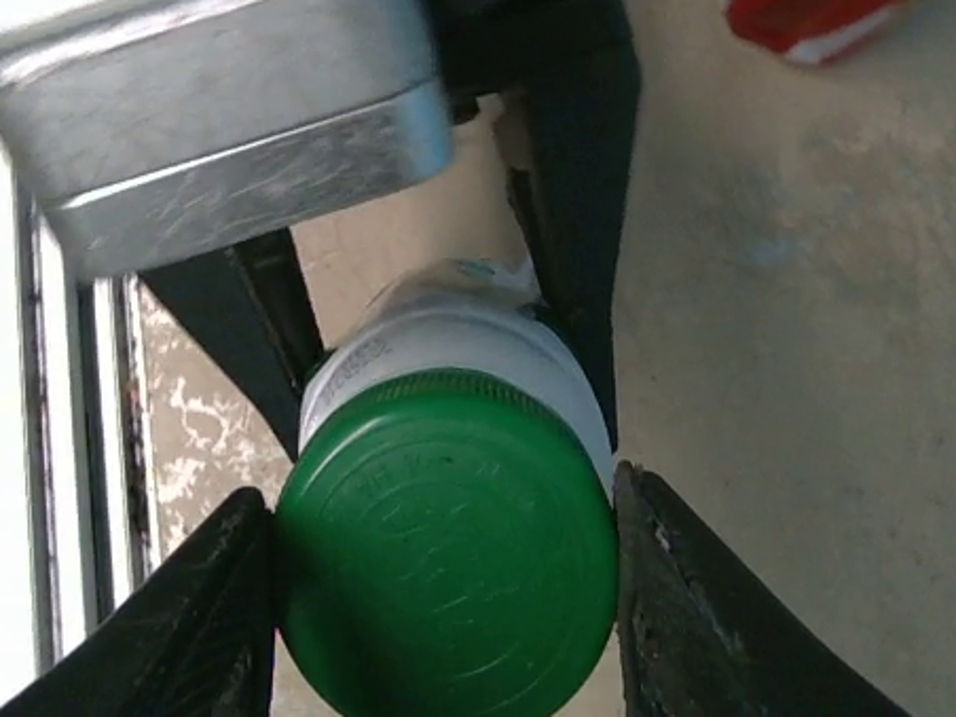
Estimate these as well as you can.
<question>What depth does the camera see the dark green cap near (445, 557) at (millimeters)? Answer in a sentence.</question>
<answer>From the viewpoint of this photo, the dark green cap near (445, 557) is 85 millimeters away.</answer>
